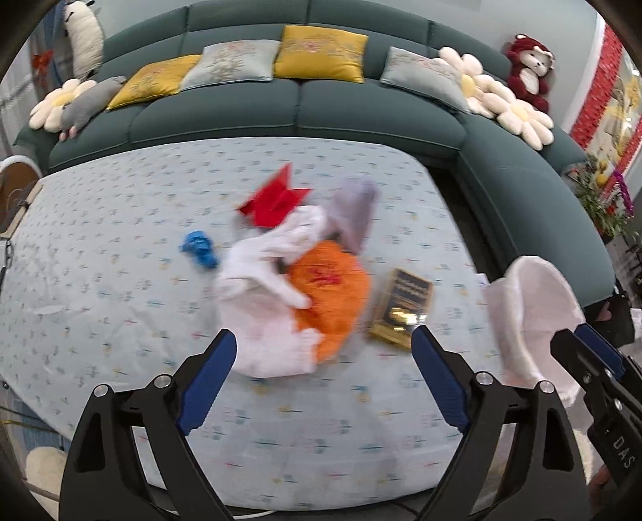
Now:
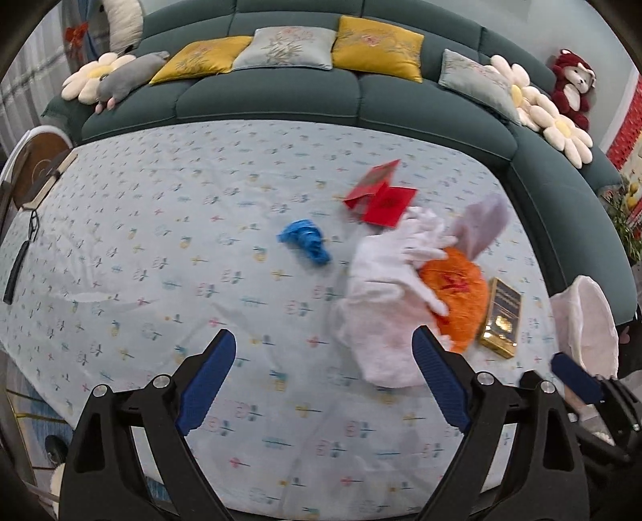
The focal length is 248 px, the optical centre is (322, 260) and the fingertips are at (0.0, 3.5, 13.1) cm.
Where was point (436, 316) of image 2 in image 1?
[293, 309]
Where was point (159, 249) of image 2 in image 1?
[97, 266]
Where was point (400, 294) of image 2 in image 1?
[243, 288]
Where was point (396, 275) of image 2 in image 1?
[250, 271]
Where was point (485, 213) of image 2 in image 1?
[350, 201]
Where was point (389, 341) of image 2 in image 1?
[247, 333]
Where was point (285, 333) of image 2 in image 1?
[176, 328]
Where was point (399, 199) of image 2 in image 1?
[292, 200]
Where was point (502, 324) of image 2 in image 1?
[399, 315]
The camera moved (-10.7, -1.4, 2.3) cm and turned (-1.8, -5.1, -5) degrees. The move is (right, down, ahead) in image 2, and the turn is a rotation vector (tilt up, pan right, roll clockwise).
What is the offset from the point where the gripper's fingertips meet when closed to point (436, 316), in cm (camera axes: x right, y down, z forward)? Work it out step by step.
Match in image 1: (293, 309)
Lens distortion: too large to triangulate
Estimated depth ≈ 20.6 cm
Right of the camera ≈ 10.5 cm
Down from the camera ≈ 5.2 cm
From the fingertips = (right, down, depth) − fingertips = (10.5, 5.2, 20.6) − (0.0, 3.5, 13.1) = (10.5, 1.7, 7.5) cm
Would closing now pinch that exact spot? no
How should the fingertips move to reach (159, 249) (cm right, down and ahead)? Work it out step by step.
Match in image 1: (97, 266)
Lens distortion: too large to triangulate
Estimated depth ≈ 25.5 cm
Right of the camera ≈ -19.8 cm
Down from the camera ≈ -1.3 cm
From the fingertips = (right, down, depth) − fingertips = (-19.8, -1.3, 25.5) − (0.0, 3.5, 13.1) = (-19.8, -4.8, 12.4) cm
Would closing now pinch that exact spot? no
